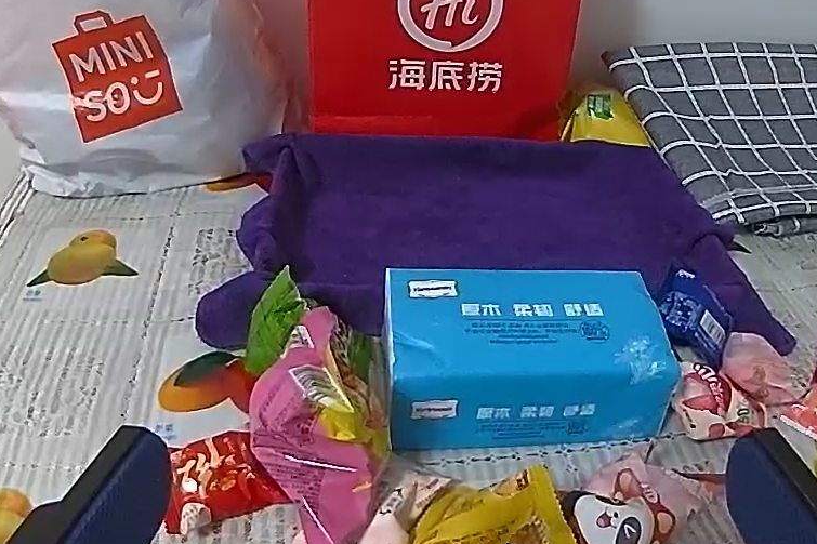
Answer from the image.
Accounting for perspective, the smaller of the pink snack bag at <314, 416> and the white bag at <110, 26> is the pink snack bag.
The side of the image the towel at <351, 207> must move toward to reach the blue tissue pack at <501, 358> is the right.
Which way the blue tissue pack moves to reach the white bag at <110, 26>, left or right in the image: left.
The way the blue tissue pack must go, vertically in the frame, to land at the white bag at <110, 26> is up.
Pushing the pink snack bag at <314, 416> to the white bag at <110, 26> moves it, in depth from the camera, farther
